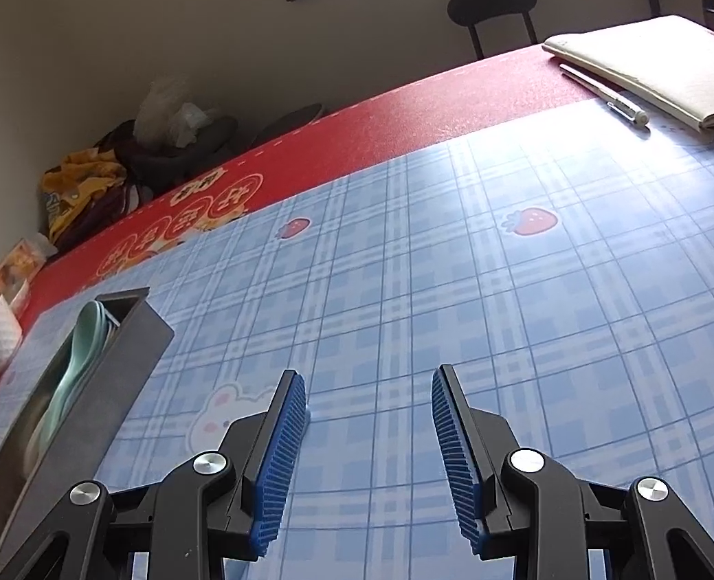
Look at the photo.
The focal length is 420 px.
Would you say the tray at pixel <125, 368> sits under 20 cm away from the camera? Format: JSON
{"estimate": false}
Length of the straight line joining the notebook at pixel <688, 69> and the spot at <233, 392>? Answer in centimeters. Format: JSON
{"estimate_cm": 41.5}
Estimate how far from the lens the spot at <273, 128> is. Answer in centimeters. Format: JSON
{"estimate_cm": 117.2}
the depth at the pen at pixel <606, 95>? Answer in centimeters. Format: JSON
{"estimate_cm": 26.1}
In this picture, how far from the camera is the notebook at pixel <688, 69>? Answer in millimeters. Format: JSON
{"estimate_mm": 234}
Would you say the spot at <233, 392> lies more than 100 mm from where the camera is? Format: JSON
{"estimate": true}
